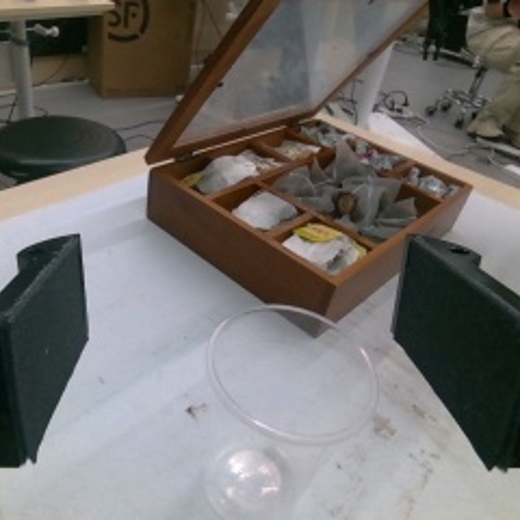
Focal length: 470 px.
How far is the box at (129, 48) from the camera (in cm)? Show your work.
Real span ≈ 55.5 cm
Opposite edges: (89, 48), (189, 48)
Span in the image = 189 - 89 = 100 px
Depth = focal length * real span / span in the image = 470 * 55.5 / 100 = 260.9 cm
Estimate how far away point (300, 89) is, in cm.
45.7
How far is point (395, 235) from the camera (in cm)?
36.7
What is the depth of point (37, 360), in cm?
8.0
